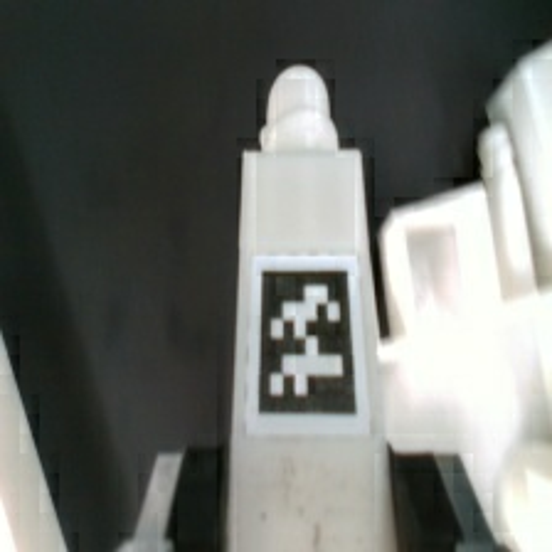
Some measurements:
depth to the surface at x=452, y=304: 19.1 cm.
